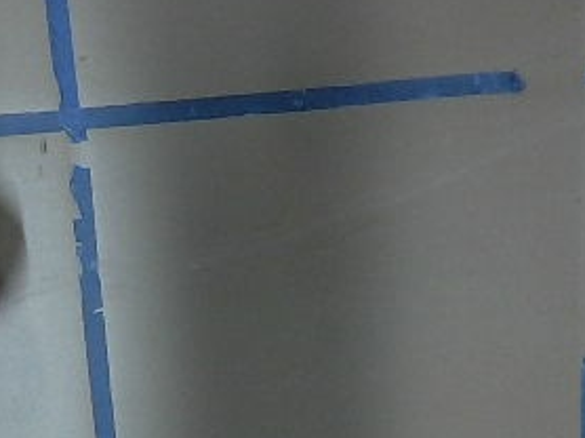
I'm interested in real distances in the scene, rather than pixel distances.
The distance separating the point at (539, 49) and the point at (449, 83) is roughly 43 mm.
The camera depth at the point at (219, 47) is 441 mm.
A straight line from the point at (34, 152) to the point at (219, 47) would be 97 mm long.
